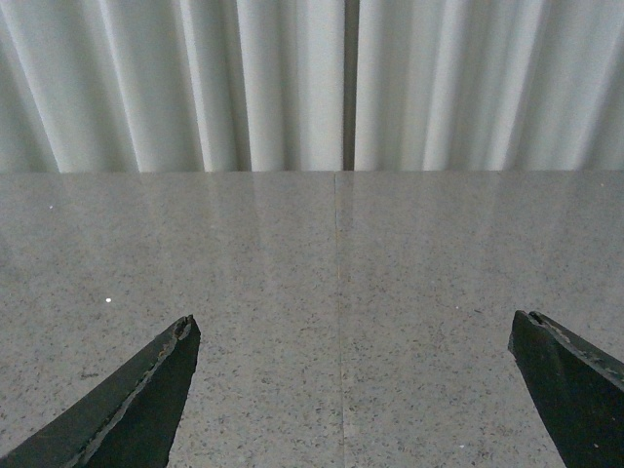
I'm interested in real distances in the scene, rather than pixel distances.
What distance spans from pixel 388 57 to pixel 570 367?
1.947ft

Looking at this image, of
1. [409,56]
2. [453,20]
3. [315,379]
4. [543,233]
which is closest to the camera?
[315,379]

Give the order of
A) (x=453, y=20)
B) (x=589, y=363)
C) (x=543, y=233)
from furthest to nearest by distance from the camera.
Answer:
1. (x=453, y=20)
2. (x=543, y=233)
3. (x=589, y=363)

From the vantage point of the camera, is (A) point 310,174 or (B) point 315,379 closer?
(B) point 315,379

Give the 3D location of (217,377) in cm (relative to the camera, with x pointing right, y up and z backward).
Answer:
(-7.0, -10.3, -28.5)

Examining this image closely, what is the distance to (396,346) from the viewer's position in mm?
310

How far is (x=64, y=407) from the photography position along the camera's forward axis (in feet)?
0.867

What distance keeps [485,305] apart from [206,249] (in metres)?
0.296

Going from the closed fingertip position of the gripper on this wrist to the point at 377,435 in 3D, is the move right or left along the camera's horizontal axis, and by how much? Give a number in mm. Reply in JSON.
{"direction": "right", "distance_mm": 34}

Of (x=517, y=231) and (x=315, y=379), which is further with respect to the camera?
(x=517, y=231)

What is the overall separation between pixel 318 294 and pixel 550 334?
0.289 meters

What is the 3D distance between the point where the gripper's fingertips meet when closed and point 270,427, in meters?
0.185

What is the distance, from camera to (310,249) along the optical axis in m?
0.439

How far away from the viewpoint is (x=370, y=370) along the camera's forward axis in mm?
290

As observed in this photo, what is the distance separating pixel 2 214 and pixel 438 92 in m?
0.659

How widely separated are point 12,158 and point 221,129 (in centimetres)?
39.2

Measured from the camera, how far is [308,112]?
0.640 meters

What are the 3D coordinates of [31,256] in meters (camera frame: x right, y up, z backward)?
(-0.316, -0.021, -0.432)

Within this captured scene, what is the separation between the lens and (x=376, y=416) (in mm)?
257

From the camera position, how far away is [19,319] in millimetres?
342

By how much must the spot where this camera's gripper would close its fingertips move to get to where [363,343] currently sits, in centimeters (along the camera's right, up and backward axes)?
(3.3, -6.2, -21.3)

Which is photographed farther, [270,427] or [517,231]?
[517,231]

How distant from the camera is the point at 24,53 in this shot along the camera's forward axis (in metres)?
0.575

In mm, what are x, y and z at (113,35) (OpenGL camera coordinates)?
(-289, 295, -558)

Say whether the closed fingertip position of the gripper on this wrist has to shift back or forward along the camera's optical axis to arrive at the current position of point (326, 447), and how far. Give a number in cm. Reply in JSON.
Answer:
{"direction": "forward", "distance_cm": 13.9}

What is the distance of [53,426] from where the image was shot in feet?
0.208

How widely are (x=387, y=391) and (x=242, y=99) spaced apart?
1.732ft
